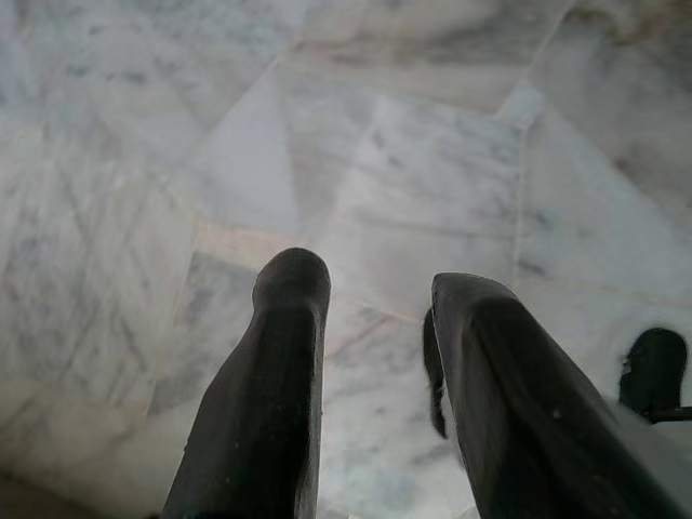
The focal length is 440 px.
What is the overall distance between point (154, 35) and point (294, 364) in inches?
31.06

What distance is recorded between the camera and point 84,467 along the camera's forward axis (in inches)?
28.66

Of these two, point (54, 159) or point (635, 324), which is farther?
point (54, 159)

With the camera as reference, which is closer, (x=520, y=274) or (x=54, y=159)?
(x=520, y=274)

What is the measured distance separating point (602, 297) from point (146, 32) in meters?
0.791

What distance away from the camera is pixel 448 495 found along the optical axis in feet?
2.069

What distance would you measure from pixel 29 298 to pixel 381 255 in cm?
57.6

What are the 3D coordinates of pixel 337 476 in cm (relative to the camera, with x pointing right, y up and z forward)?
(-1.6, -32.1, 64.8)

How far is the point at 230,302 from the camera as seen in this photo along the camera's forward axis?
669 millimetres

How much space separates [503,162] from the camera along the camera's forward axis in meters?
0.621

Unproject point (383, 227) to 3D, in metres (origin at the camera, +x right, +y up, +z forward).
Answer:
(0.050, 0.044, 0.642)

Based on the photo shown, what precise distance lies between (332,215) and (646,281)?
1.451 ft

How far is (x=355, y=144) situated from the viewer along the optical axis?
64.8cm

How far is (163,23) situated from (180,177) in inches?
9.75

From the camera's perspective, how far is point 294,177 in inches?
25.93

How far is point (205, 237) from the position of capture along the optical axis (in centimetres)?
67.5

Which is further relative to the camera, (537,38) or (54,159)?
(54,159)

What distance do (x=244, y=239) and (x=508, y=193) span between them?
38.9cm

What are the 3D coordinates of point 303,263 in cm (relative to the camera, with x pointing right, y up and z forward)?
(-1.0, -0.1, 9.4)

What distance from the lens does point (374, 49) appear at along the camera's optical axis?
2.116 ft

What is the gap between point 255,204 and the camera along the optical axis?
0.665 meters
